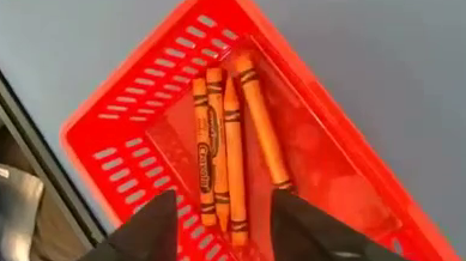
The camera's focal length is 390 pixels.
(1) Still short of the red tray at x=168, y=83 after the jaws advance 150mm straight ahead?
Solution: No
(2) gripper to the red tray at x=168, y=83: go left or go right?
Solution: It's left for the red tray at x=168, y=83.
